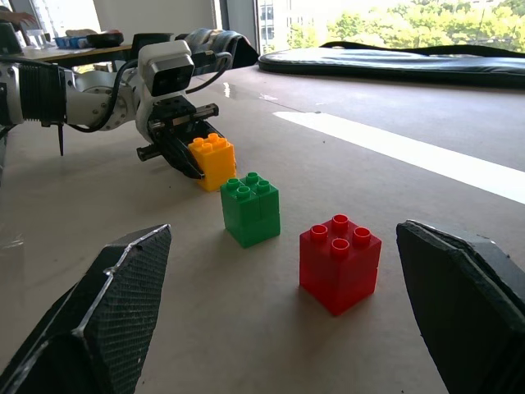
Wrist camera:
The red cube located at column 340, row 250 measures 4.9 cm across.
